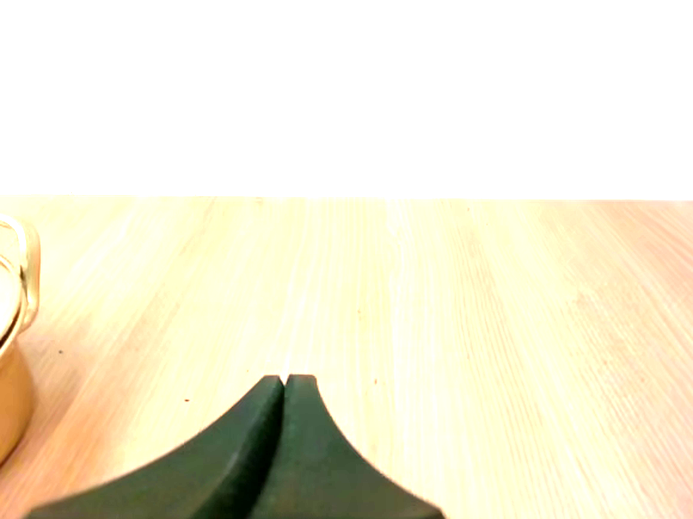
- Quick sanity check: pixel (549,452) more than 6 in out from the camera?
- yes
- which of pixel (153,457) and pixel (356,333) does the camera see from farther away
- Pixel (356,333) lies farther out.
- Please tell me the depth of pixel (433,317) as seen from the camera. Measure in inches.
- The depth is 13.0 in.
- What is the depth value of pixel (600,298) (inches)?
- Close to 13.6 in.
